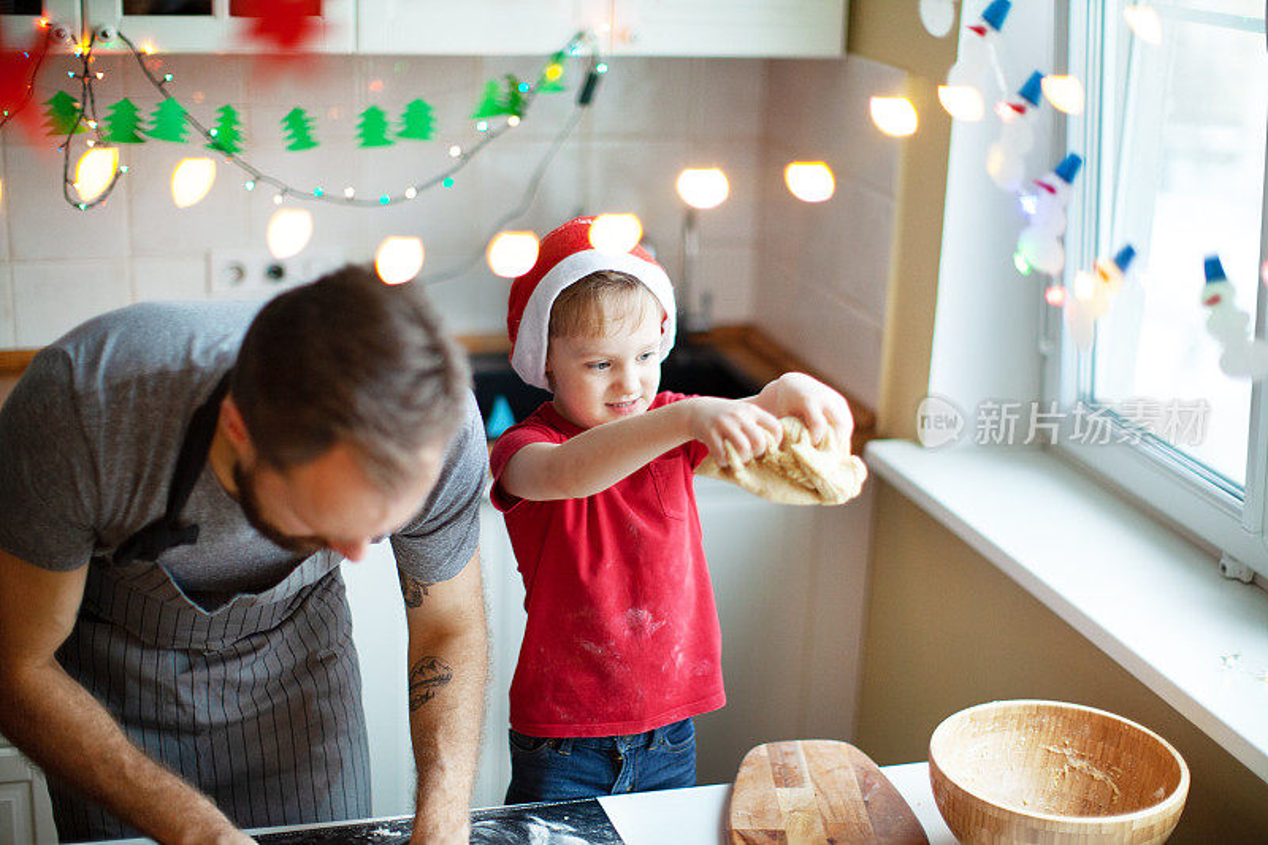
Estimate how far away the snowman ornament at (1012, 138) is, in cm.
195.1
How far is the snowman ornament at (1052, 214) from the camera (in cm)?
191.0
